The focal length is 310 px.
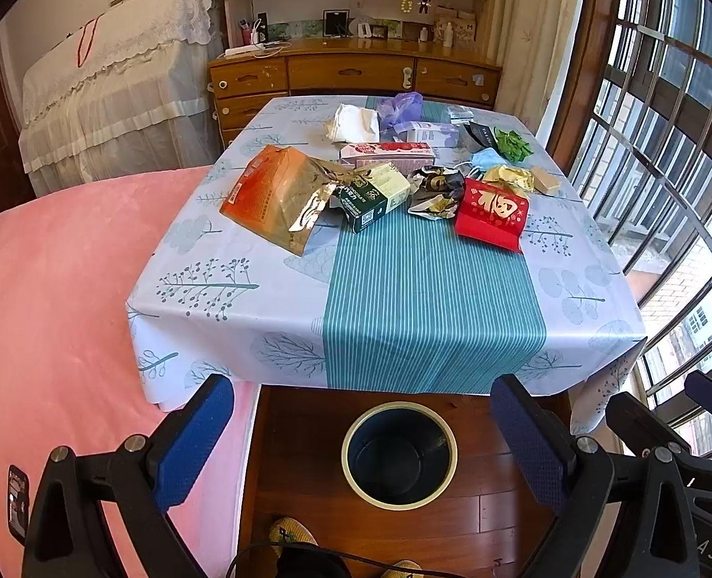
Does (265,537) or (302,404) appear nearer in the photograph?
(265,537)

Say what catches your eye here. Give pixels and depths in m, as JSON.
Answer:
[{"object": "torn orange-and-gold foil snack bag", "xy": [279, 197], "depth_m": 0.340}, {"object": "table", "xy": [432, 302], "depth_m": 0.306}]

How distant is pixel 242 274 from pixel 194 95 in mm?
1224

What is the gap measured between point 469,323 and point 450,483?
68.3cm

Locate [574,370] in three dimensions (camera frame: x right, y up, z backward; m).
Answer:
(0.283, -0.106, -0.326)

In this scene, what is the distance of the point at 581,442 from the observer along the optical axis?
0.064 metres

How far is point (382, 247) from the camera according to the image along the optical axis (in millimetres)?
350

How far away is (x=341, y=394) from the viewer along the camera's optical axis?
34.99 inches

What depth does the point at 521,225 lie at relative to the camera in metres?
0.354

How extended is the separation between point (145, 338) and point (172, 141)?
1197 millimetres

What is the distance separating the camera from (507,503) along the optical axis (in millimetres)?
669

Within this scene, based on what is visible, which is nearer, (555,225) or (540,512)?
(555,225)

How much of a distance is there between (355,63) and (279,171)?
948mm

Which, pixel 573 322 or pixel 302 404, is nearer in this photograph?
pixel 573 322

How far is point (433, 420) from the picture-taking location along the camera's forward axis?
625mm

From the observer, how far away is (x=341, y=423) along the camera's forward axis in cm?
83.6

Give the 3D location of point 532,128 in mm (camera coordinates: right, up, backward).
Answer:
(567, 520, -802)

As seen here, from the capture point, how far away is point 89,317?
43.1 centimetres
